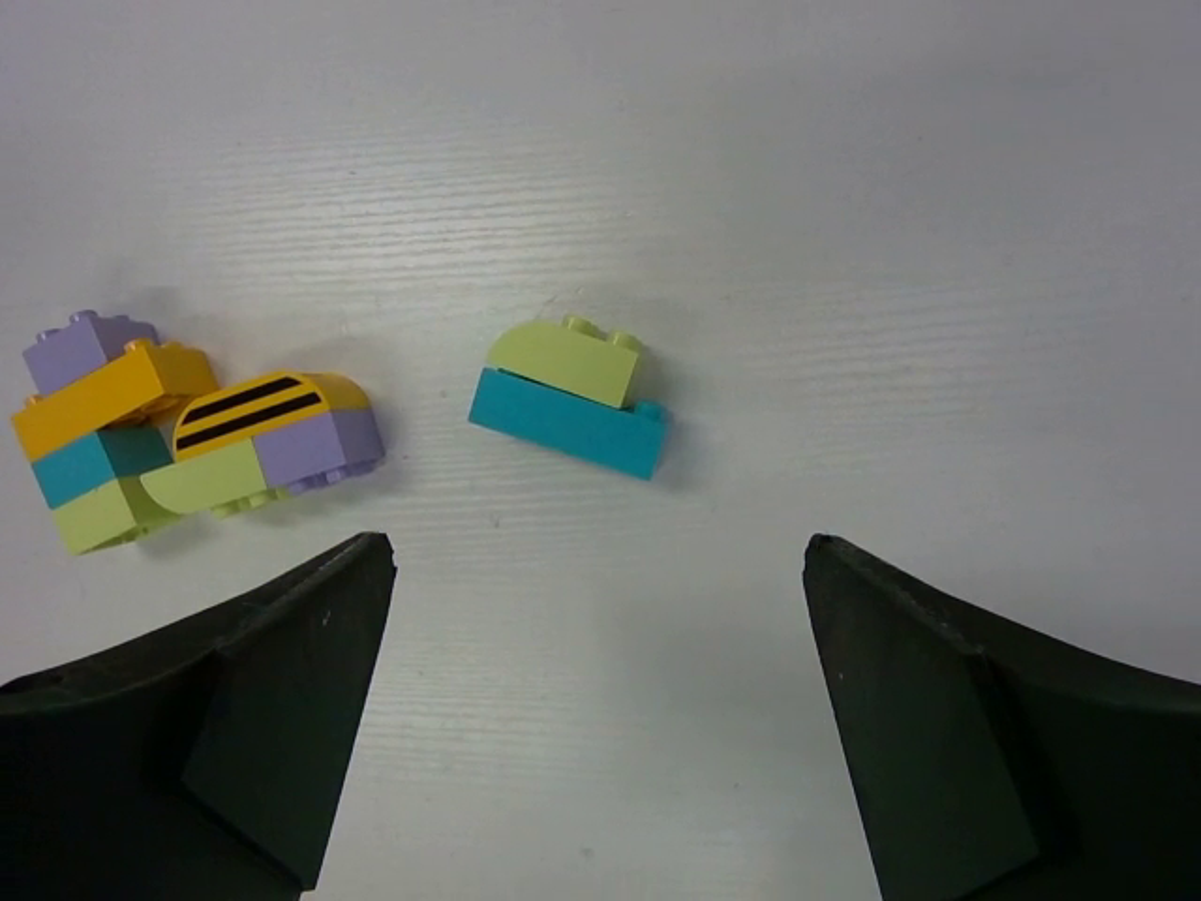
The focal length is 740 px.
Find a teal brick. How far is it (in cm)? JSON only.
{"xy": [106, 455], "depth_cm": 26.5}
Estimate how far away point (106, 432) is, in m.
0.268
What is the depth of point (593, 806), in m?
0.277
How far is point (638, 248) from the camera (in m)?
0.260
